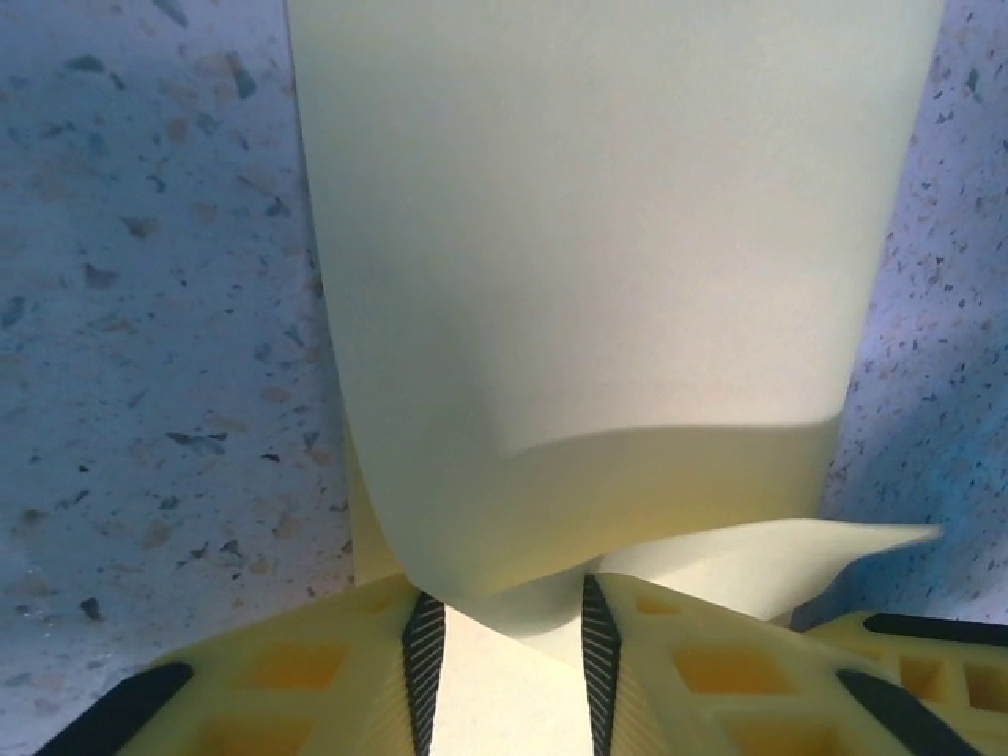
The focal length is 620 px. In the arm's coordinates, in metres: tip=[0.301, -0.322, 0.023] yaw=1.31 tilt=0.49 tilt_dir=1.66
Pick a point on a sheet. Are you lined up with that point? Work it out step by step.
Sheet: pixel (615, 237)
Spot straight below the gripper: (484, 566)
Offset right in the picture ≈ 0.022 m
Offset up in the picture ≈ 0.053 m
Picture right, in the arm's axes = (cos(yaw), sin(yaw)) = (cos(1.31), sin(1.31)) = (0.258, 0.966)
Picture up, in the arm's axes = (-sin(yaw), cos(yaw)) = (-0.966, 0.258)
Move = offset right · picture right + offset up · picture up = 0.022 · (0.258, 0.966) + 0.053 · (-0.966, 0.258) = (-0.046, 0.035) m
Goal = tip + move = (0.301, -0.322) + (-0.046, 0.035) = (0.255, -0.287) m
Length of the move = √((-0.046)² + 0.035²) = 0.058 m
Lined up (within 0.02 m)? 0.058 ≥ 0.02, so no
